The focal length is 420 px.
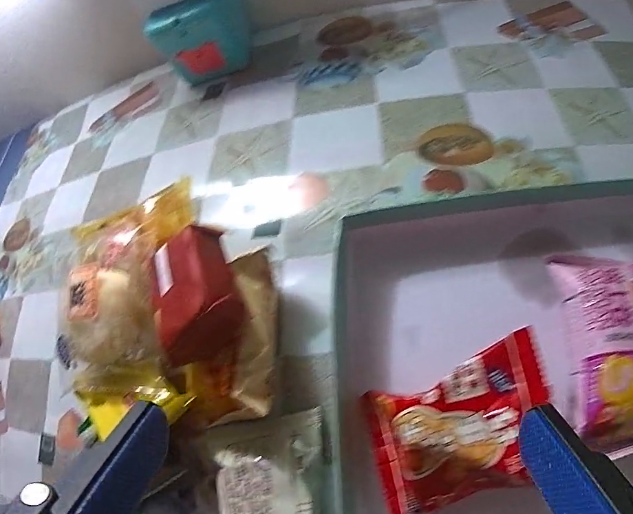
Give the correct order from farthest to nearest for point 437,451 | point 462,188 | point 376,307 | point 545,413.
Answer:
1. point 462,188
2. point 376,307
3. point 437,451
4. point 545,413

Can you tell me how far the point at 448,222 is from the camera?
231 millimetres

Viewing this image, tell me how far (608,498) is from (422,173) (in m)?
0.233

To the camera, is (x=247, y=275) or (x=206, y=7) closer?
(x=247, y=275)

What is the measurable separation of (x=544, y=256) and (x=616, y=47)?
23.7 centimetres

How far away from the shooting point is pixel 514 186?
0.799 feet

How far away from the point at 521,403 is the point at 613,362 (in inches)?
1.86

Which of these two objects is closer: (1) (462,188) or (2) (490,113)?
(1) (462,188)

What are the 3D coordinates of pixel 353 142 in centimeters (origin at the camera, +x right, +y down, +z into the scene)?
(2.6, -8.2, 29.4)

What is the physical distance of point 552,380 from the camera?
186 mm

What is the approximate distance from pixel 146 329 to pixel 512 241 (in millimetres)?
212

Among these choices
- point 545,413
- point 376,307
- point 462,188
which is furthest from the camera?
point 462,188

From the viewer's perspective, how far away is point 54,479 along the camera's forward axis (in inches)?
9.37

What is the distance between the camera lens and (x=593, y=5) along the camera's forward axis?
287 millimetres

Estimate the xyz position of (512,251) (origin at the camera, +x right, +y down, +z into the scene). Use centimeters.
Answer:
(11.2, -0.4, 22.3)

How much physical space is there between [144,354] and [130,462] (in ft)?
0.444

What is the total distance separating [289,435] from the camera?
0.207 metres

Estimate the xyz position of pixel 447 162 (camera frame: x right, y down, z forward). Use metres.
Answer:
(0.086, -0.063, 0.265)

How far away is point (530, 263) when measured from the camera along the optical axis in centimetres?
21.7

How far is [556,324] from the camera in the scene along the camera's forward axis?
19.8 cm

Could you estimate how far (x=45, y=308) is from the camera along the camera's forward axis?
313 mm

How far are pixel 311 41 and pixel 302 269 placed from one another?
0.786 ft

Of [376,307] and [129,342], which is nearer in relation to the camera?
[129,342]
